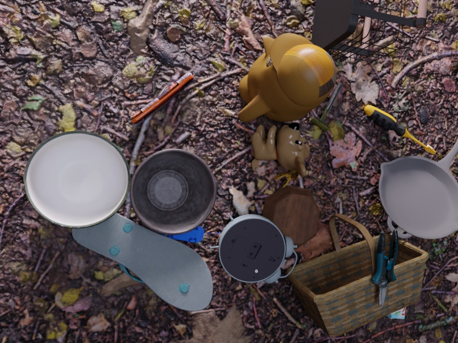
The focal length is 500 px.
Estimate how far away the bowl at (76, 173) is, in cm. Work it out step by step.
Edge pixels: (24, 179), (129, 179)
Actual span ≈ 16.8 cm
Span in the image = 129 − 24 = 105 px
Depth = focal length × actual span ÷ span in the image = 500 × 16.8 ÷ 105 = 80.0 cm
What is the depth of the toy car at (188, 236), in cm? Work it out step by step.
Edge pixels: (167, 237), (203, 227)
Actual span ≈ 6.8 cm
Span in the image = √((203 − 167)² + (237 − 227)²) = 37 px
Depth = focal length × actual span ÷ span in the image = 500 × 6.8 ÷ 37 = 91.9 cm
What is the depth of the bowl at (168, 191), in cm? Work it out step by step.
Edge pixels: (173, 148), (173, 234)
Actual span ≈ 15.0 cm
Span in the image = 234 − 148 = 86 px
Depth = focal length × actual span ÷ span in the image = 500 × 15.0 ÷ 86 = 87.2 cm
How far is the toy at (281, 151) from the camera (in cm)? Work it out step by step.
Edge pixels: (252, 149), (309, 149)
Actual span ≈ 10.9 cm
Span in the image = 309 − 252 = 57 px
Depth = focal length × actual span ÷ span in the image = 500 × 10.9 ÷ 57 = 95.6 cm
